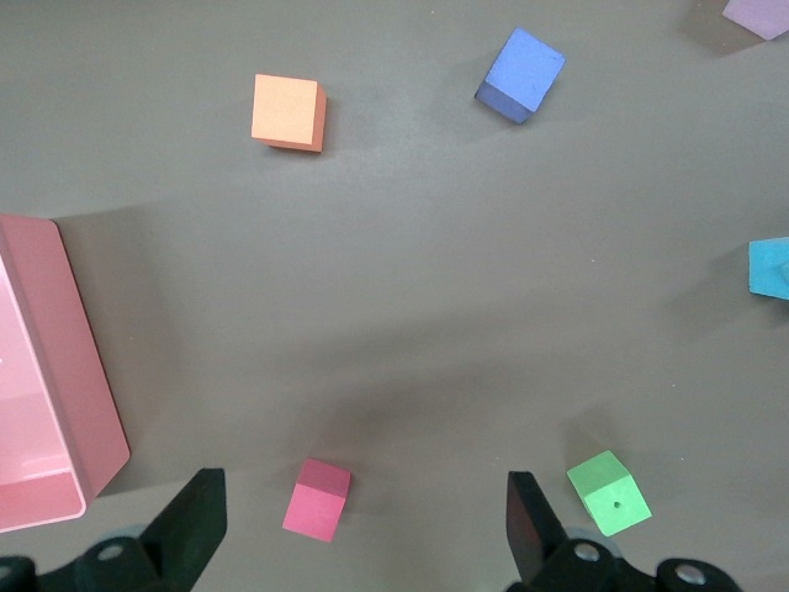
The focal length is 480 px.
### Lateral shift needed to align the end effector with the block at column 524, row 70?
A) right 13.2 centimetres
B) left 13.2 centimetres
A)

### How far is it, along the gripper's heading, from the fingertips to the block at column 524, row 70?
A) 8.0 centimetres
B) 32.0 centimetres
C) 64.3 centimetres
D) 16.0 centimetres
B)

### In the camera on the hand, the block at column 524, row 70 is how much up or down from the gripper center line?
A) down 25.9 centimetres
B) up 25.9 centimetres
B)

